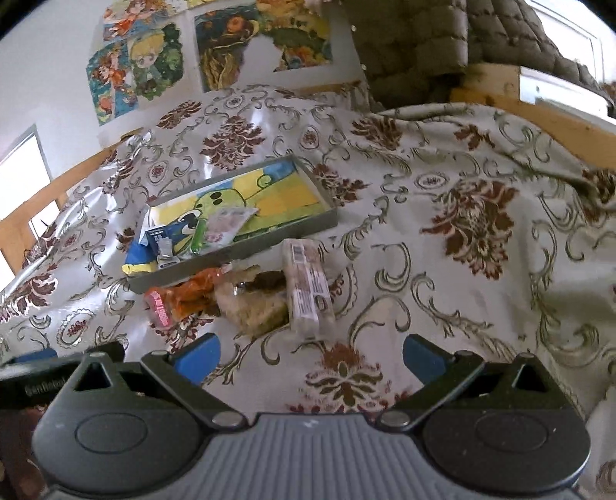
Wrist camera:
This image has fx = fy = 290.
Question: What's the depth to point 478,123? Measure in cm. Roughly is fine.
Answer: 41 cm

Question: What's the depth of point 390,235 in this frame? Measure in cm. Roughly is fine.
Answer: 39 cm

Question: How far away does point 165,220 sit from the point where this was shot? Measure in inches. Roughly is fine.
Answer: 21 in

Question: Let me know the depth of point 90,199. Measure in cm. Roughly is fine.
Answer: 56 cm

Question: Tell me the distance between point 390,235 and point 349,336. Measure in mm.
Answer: 181 mm

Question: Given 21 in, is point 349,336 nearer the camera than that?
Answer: yes

